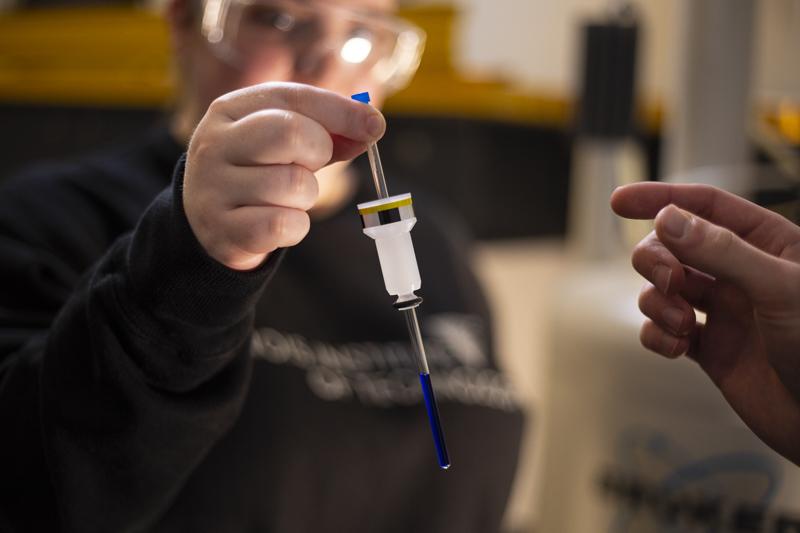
(1) which one is more distant the blue tube tip at (434,421) or the black cylindrical object at (608,78)
Options: the blue tube tip | the black cylindrical object
Solution: the black cylindrical object
(2) Depth of the surface at (401,349) from the viewer?
Options: 116 cm | 54 cm
Solution: 116 cm
(3) How far away from the viewer does the surface at (243,52) sit?
Options: 46 cm | 306 cm | 87 cm | 163 cm
Solution: 87 cm
(4) How far does the surface at (224,18) lie from the point of view of this shot?
Options: 86 cm | 214 cm | 136 cm | 55 cm
Solution: 86 cm
(5) How far away does the surface at (797,5) sit from the point where this was shot?
Options: 93 cm | 305 cm | 205 cm | 138 cm
Solution: 93 cm
(6) Could you tell me how far apart the blue tube tip at (434,421) and the black cylindrical object at (608,78) really are?
Options: 92 cm | 20 cm | 33 cm | 55 cm
Solution: 92 cm
